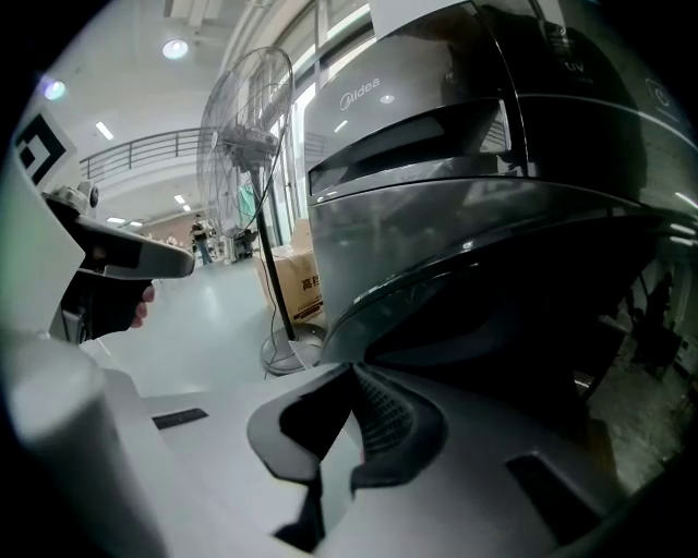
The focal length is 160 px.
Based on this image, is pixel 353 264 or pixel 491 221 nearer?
pixel 491 221

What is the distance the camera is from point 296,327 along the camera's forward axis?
1060mm

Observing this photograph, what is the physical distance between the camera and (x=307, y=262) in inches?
43.55

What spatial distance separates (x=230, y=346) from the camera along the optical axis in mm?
981

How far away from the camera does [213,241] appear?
3335 mm

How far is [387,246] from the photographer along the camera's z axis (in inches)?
4.54

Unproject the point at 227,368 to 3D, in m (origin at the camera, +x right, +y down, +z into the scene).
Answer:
(-0.767, 0.540, 0.797)

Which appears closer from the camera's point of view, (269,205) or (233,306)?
(233,306)

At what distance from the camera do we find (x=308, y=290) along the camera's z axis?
1.177m

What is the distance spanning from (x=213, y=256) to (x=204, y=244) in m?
0.378

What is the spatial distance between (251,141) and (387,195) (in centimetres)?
76.7

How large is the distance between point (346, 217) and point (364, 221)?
23 millimetres

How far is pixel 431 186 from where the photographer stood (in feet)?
0.255

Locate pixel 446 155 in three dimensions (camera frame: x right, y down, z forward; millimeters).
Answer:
(49, -66, 68)

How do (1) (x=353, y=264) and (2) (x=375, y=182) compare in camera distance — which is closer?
(2) (x=375, y=182)

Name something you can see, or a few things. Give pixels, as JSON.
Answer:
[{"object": "curved door glass", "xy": [458, 288]}]

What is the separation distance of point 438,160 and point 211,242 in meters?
4.913

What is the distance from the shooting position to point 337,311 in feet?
0.703
